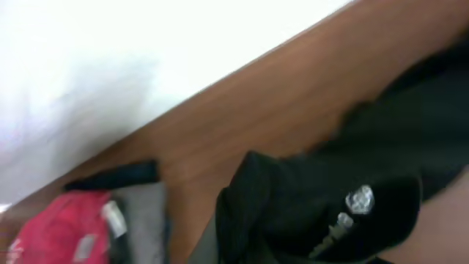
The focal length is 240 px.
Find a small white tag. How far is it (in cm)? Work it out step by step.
Location: (111, 212)
Edge pixels: (106, 203), (123, 234)
Span in pixels = √((123 - 106)² + (234 - 203)²) = 35 px
Physical span ≈ 5.7 cm
Depth = focal length · physical span / span in pixels = 240 · 5.7 / 35 = 39.1 cm
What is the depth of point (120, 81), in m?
0.38
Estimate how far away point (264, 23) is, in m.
0.37
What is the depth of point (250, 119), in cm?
41.3
